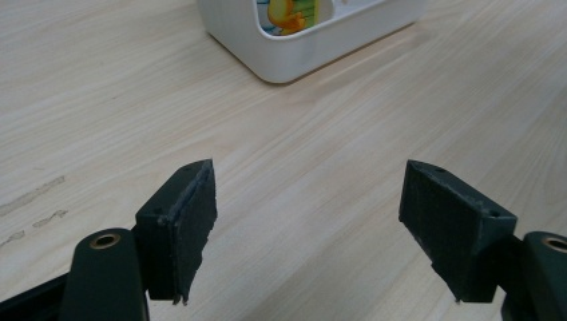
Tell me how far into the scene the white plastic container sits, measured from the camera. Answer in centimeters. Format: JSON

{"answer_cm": 23.3}

